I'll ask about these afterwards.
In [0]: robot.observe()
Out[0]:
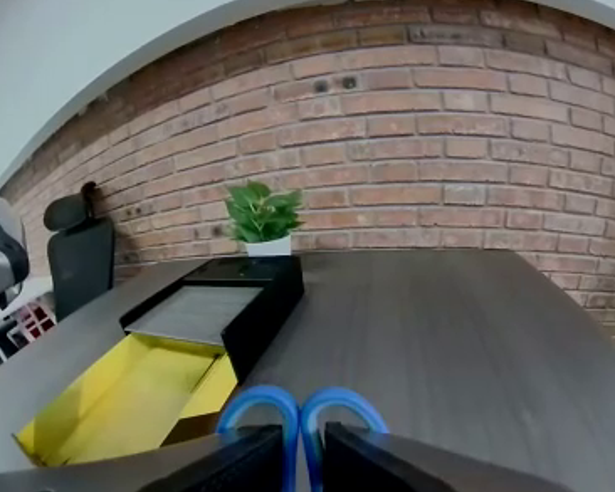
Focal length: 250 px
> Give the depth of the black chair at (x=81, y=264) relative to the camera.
33.0 inches
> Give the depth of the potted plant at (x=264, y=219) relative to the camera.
20.6 inches
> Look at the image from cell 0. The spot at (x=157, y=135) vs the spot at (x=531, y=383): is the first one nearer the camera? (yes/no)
no
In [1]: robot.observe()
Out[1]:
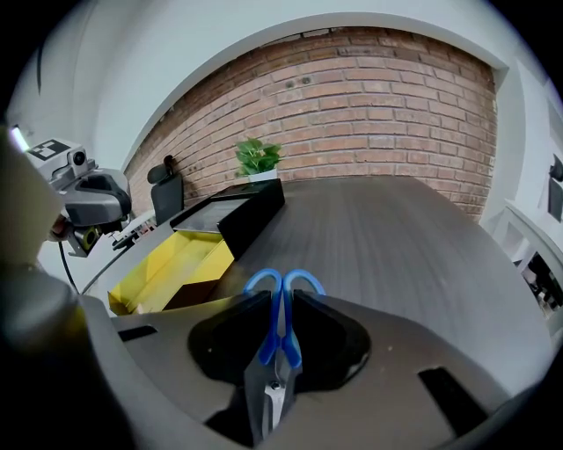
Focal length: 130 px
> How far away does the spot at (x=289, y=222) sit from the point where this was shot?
12.1 inches
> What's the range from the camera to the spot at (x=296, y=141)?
21.4 inches
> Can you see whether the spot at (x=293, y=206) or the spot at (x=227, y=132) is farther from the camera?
the spot at (x=227, y=132)
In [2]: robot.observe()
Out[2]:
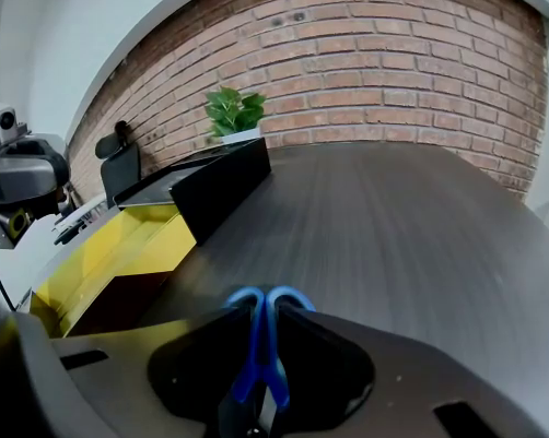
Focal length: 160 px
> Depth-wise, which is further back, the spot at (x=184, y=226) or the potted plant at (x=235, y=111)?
the potted plant at (x=235, y=111)
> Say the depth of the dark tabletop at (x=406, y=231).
6.0 inches
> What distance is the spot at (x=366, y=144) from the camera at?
18.6 inches
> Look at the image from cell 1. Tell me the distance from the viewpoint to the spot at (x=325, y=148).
20.6 inches
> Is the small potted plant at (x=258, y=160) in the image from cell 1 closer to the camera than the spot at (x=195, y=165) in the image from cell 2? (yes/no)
no
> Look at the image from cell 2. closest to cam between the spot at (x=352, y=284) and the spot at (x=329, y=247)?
the spot at (x=352, y=284)
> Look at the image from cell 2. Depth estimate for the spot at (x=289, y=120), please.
21.5 inches
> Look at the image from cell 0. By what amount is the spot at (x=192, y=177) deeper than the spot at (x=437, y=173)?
6.7 inches
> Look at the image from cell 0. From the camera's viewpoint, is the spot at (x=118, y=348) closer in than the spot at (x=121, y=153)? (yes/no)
yes
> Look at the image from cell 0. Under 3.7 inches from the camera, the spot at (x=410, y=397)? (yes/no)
no
